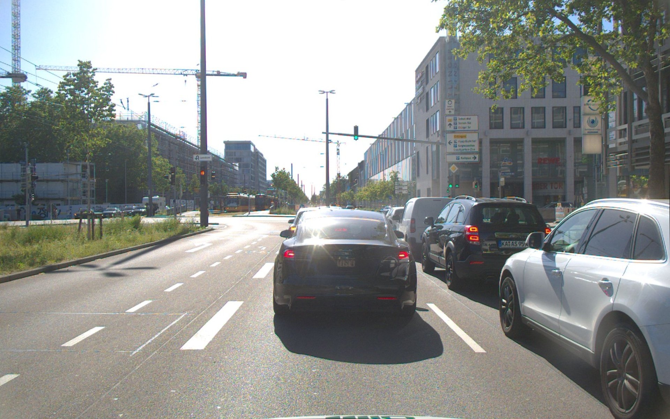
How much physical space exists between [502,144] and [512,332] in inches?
2713

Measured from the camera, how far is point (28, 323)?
7180 millimetres

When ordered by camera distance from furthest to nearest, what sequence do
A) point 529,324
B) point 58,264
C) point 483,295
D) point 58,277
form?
point 58,264 → point 58,277 → point 483,295 → point 529,324

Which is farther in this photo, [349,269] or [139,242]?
[139,242]

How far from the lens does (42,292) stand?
9643 millimetres

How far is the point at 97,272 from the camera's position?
12578 mm

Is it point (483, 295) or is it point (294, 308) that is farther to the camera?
point (483, 295)

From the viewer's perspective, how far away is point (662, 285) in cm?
387

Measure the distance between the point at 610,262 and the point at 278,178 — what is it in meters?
71.1

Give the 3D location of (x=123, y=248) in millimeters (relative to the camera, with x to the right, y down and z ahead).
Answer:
(-6681, 1241, 17321)

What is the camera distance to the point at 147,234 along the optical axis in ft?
66.7

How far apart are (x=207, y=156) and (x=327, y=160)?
1441 inches

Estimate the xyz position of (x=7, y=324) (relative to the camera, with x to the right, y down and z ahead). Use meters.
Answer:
(-4.16, 1.41, 7.05)

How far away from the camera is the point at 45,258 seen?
1315cm

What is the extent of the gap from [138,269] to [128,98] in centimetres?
2406

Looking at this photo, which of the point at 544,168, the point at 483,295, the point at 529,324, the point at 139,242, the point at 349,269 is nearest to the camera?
the point at 529,324

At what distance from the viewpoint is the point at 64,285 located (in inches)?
414

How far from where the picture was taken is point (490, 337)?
6.80 m

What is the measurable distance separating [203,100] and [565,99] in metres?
50.2

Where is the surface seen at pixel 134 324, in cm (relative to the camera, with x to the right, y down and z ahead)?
(-268, 147, 736)

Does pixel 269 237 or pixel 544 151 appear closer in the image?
pixel 269 237

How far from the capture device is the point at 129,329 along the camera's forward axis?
699 cm

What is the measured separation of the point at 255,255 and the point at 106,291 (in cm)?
731
